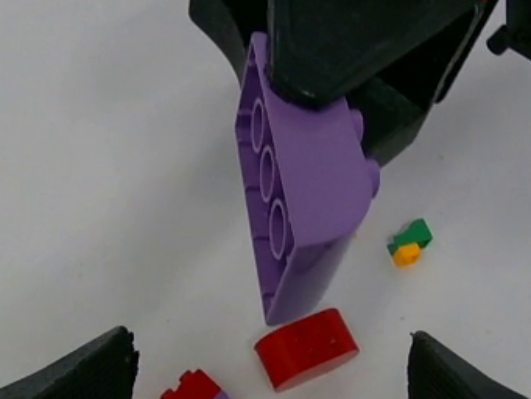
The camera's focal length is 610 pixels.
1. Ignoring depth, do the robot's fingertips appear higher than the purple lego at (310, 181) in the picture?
No.
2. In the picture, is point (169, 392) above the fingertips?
No.
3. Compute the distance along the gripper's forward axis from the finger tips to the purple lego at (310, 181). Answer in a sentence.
Counting only the direction the gripper points, the purple lego at (310, 181) is ahead of the jaw tips by 9 mm.
